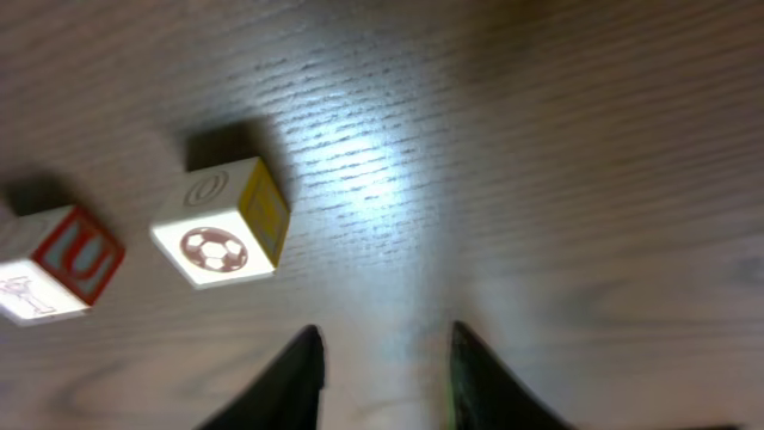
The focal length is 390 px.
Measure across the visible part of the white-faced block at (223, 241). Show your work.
True span ~ 4.0 cm
Edge pixels: (207, 168), (233, 281)
Span in the image = sqrt((233 - 207)**2 + (281 - 168)**2) = 116 px
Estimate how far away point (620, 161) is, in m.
0.137
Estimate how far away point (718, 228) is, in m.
0.158
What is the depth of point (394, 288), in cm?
18.2
